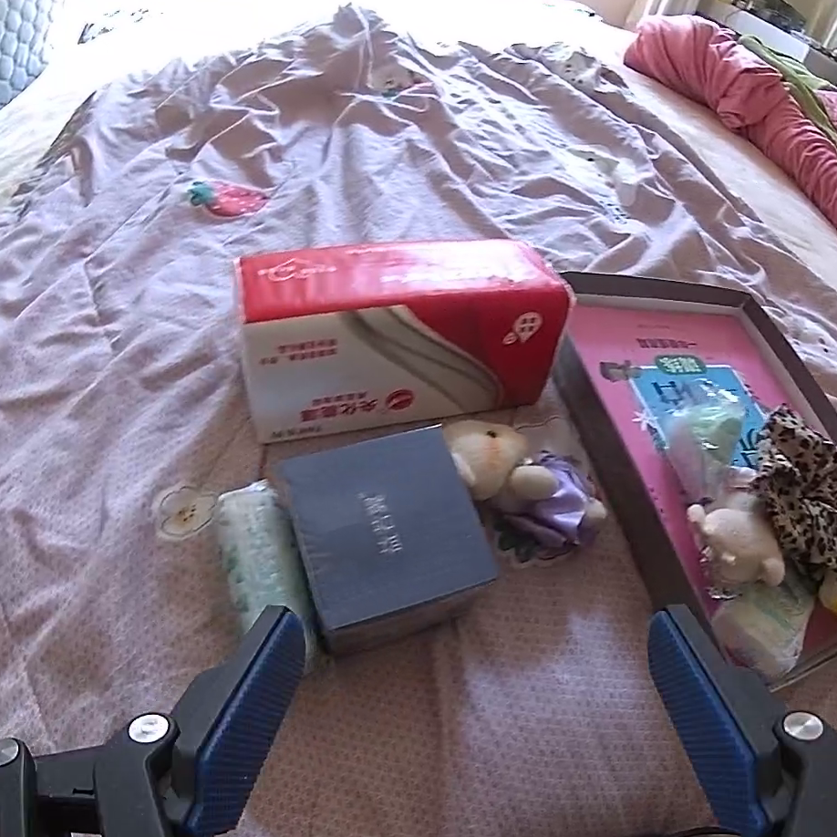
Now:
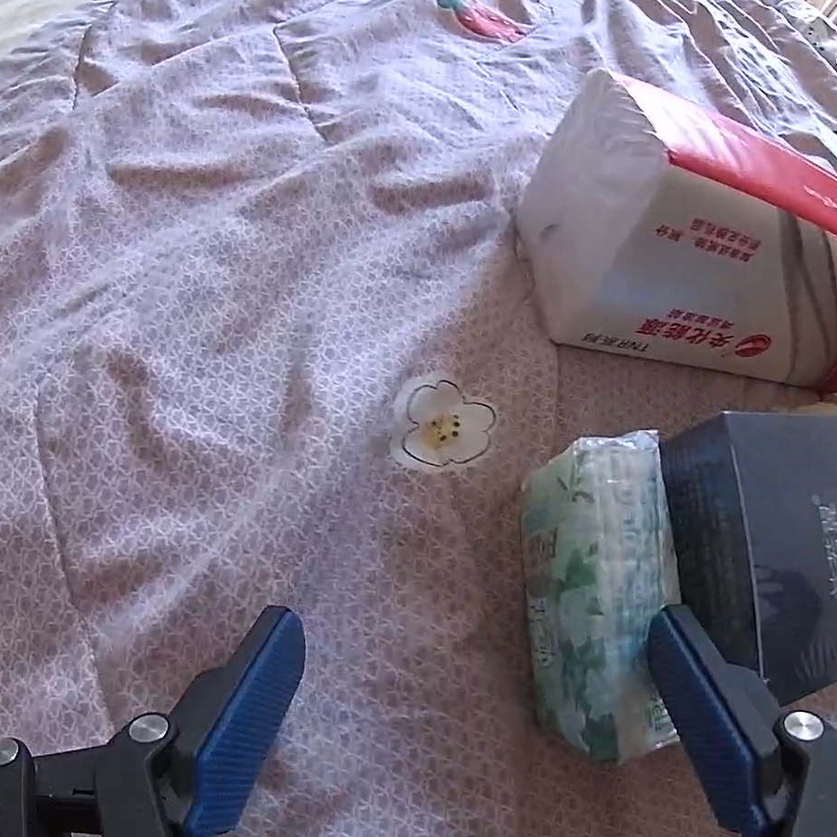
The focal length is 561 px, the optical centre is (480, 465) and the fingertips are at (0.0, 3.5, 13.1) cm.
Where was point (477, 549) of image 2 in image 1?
[208, 576]
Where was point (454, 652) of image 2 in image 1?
[194, 633]
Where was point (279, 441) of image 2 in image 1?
[98, 539]
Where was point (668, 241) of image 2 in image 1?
[271, 365]
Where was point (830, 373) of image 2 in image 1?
[499, 392]
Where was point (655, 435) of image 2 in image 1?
[263, 482]
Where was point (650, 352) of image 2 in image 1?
[326, 430]
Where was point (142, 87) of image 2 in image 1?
[4, 345]
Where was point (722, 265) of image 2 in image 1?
[320, 363]
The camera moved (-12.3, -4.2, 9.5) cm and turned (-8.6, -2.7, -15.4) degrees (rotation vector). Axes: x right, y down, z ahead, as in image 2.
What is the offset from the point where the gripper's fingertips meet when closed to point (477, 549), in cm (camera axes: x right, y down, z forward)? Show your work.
Match in image 1: (208, 576)
Lens distortion: too large to triangulate
Depth ≈ 15.6 cm
Right of the camera = (x - centre x) * depth / focal length = (477 - 480) * 15.6 / 561 = -0.1 cm
Down from the camera = (y - centre y) * depth / focal length = (549 - 465) * 15.6 / 561 = 2.3 cm
Offset = (right, down, depth) - fingertips = (-0.1, 2.3, 15.6) - (0.0, 3.5, 13.1) = (-0.1, -1.2, 2.5) cm
Between the fingers? no
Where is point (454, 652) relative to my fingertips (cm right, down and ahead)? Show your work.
Match in image 1: (194, 633)
Lens distortion: too large to triangulate
Depth ≈ 14.3 cm
Right of the camera ≈ -0.7 cm
Down from the camera ≈ 5.0 cm
Offset = (right, down, depth) - fingertips = (-0.7, 5.0, 14.3) - (0.0, 3.5, 13.1) = (-0.7, 1.5, 1.2) cm
Between the fingers? maybe
